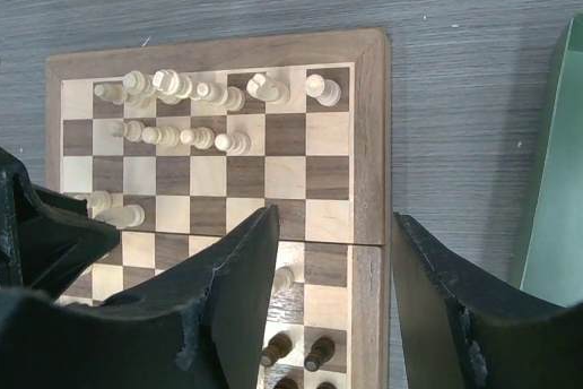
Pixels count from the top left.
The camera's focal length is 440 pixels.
Would the chessboard @ (314, 161) be to the right of the fingers in this picture? Return a boolean.
False
Is the dark pawn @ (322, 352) farther than 4 inches from the gripper's fingertips by straight-line distance? Return a boolean.
True
To bring the chessboard @ (314, 161) over to the dark pawn, does the robot need to move it down or up in the image?
Down
